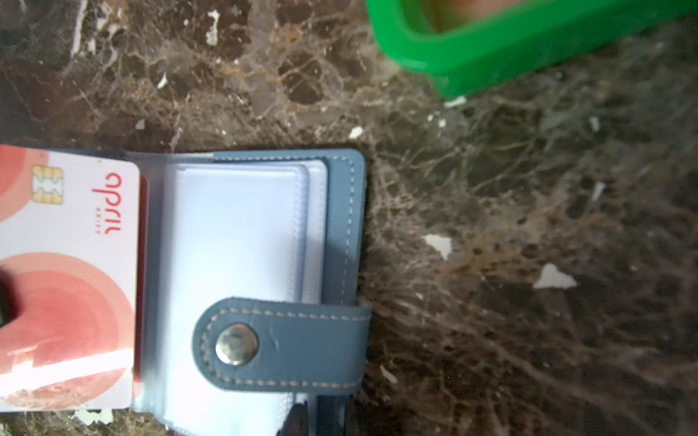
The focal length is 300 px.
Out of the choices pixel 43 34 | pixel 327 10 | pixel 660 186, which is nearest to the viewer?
pixel 660 186

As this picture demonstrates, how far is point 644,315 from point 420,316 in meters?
0.050

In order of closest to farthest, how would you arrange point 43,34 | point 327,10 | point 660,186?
point 660,186, point 327,10, point 43,34

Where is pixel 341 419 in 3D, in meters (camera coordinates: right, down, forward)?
(-0.002, 0.058, 0.089)

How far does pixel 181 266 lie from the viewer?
0.106m

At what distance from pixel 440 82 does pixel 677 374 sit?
0.084 meters

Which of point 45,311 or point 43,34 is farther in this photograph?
point 43,34

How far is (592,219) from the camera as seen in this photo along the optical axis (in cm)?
8.0

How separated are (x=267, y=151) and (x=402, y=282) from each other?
0.198 feet

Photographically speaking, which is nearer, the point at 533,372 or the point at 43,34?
the point at 533,372

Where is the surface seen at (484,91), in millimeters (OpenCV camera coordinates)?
(36, -31, 88)

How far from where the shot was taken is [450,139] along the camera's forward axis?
0.297ft

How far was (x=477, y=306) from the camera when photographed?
0.282 feet

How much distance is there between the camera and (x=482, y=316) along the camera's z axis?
85 mm

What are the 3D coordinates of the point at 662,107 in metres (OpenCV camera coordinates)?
(0.070, -0.023, 0.077)

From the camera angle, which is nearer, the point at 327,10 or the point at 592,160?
the point at 592,160

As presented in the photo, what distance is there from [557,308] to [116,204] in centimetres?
14.0

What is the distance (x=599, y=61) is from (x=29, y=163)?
165 millimetres

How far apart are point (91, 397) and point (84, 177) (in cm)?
7.1

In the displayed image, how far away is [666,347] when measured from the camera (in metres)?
0.074

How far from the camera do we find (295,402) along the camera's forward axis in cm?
9.0

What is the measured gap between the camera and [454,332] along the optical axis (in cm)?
8.7

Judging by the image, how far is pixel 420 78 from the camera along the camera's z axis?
3.71 inches
